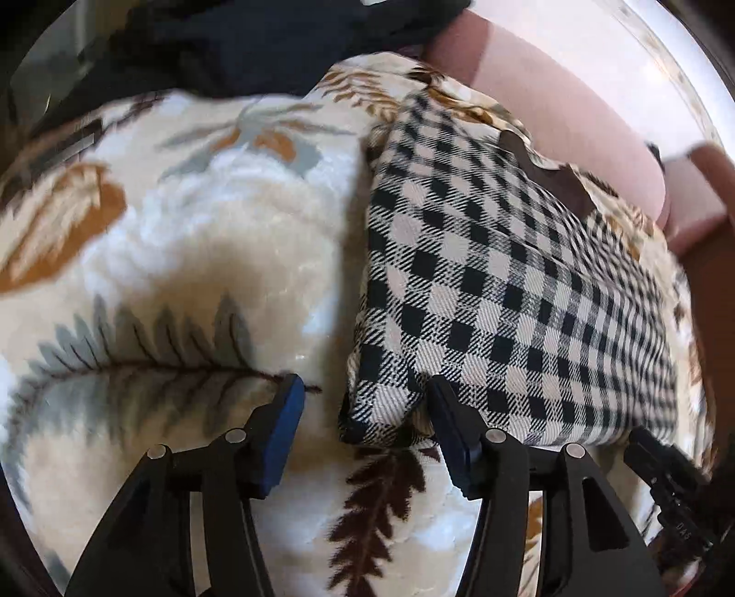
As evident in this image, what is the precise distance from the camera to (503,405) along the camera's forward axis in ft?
0.397

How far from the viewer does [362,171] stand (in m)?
0.193

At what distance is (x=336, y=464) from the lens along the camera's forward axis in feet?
0.350

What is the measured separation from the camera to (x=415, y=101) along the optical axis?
0.199 meters

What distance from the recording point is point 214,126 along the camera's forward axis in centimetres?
18.1

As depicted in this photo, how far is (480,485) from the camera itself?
6.2 cm

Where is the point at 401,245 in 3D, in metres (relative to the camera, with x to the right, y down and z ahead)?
(0.017, -0.030, 0.132)

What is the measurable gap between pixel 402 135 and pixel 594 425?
0.795 ft

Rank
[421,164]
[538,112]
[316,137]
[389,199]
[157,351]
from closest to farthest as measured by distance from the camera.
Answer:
1. [157,351]
2. [389,199]
3. [421,164]
4. [316,137]
5. [538,112]

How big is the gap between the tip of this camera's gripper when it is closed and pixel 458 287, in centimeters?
6.4

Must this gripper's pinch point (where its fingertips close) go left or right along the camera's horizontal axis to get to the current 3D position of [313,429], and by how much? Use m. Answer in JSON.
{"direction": "left", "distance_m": 0.022}

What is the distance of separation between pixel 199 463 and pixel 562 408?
0.177m

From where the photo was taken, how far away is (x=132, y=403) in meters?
0.084

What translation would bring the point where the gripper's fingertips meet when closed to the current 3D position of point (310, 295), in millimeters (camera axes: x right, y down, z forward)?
(-26, -40, 1)

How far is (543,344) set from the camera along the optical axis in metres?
0.143

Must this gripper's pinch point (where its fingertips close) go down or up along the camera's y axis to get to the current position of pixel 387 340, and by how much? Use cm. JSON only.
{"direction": "up", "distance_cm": 2.1}

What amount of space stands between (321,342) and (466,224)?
10.2 centimetres

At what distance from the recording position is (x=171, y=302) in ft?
0.367

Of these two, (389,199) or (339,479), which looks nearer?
(339,479)

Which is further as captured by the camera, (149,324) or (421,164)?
(421,164)

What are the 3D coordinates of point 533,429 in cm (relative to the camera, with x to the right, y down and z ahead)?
(8.7, 6.3, 11.8)

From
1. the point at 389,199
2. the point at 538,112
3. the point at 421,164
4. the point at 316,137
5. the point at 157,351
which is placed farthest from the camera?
the point at 538,112

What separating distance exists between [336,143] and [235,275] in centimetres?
14.5

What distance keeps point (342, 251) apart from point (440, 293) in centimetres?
5.6

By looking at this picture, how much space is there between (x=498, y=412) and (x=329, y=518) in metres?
0.091

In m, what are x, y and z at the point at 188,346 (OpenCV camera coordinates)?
(-0.079, 0.018, 0.108)

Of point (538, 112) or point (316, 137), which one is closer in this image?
point (316, 137)
